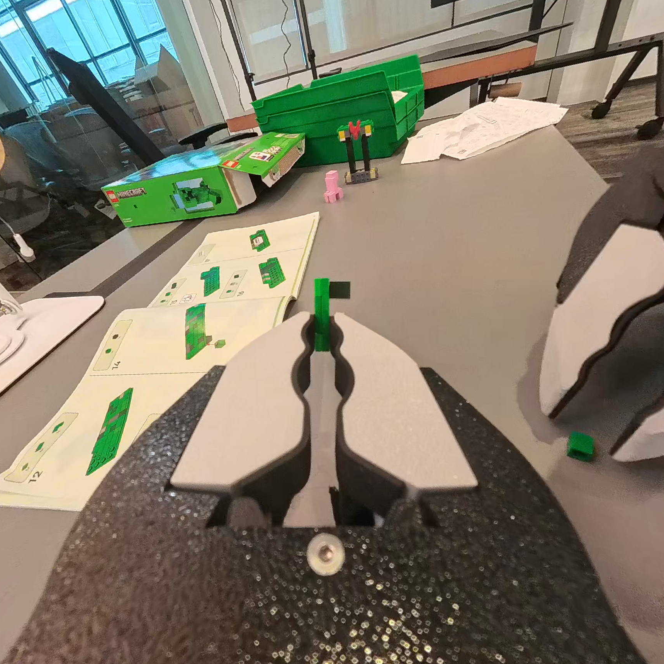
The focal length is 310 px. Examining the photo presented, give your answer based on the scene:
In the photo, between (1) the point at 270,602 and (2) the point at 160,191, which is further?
(2) the point at 160,191

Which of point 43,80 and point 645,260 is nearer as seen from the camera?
point 645,260

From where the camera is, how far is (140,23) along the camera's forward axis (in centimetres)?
348.4

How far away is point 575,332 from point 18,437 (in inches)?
14.80

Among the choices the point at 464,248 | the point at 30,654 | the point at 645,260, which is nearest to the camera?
the point at 30,654

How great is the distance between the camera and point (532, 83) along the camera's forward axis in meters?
3.09

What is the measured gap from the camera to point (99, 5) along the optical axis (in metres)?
3.46

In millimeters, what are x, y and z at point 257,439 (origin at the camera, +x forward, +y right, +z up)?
(71, -18, -25)

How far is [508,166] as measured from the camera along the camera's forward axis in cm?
44.6

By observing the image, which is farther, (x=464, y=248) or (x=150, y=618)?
(x=464, y=248)

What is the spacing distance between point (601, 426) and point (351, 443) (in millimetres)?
160

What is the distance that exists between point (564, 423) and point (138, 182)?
662mm

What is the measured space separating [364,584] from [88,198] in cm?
390.8

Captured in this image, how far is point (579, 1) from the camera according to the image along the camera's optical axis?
2.62 m

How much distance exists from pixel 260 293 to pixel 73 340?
0.696ft

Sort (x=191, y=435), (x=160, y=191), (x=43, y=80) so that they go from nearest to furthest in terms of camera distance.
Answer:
(x=191, y=435) < (x=160, y=191) < (x=43, y=80)

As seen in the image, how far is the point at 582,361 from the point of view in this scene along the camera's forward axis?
14.6 cm

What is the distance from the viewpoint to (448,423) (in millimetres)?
78

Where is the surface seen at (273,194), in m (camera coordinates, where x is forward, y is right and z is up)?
(0.571, -0.108, 0.249)

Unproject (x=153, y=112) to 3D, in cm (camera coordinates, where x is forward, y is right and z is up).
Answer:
(351.9, -203.2, 248.5)

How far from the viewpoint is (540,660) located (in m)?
0.04

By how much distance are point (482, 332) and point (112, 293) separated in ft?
1.41

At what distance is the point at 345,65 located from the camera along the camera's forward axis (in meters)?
3.47
